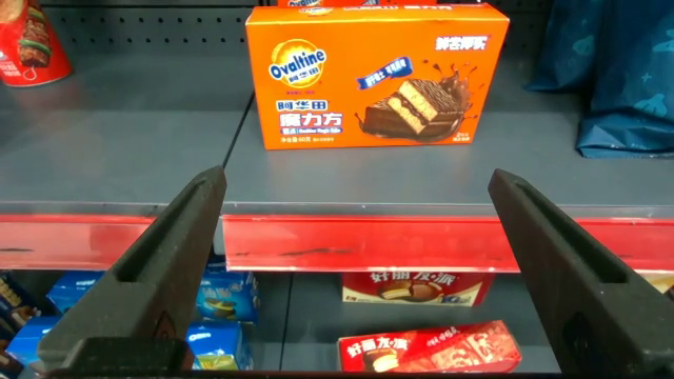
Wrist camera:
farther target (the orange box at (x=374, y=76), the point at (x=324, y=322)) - The point at (x=324, y=322)
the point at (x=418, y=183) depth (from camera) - 0.28 m
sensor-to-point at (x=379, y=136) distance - 0.33 m
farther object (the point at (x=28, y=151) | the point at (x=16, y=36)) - The point at (x=16, y=36)
